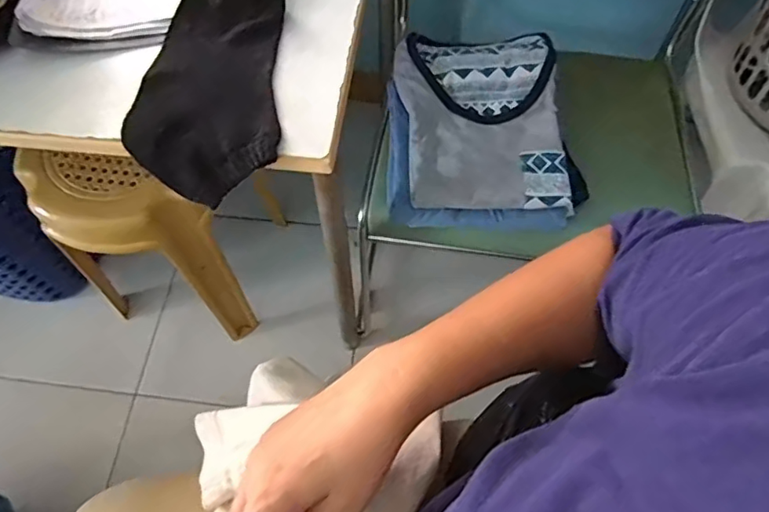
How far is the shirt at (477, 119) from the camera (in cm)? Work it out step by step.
Opposite edges: (389, 123), (559, 123)
True size: about 22.0 cm
Apparent size = 559 - 389 = 170 px
Focal length: about 560 px
Depth = focal length * true size / apparent size = 560 * 22.0 / 170 = 72.5 cm
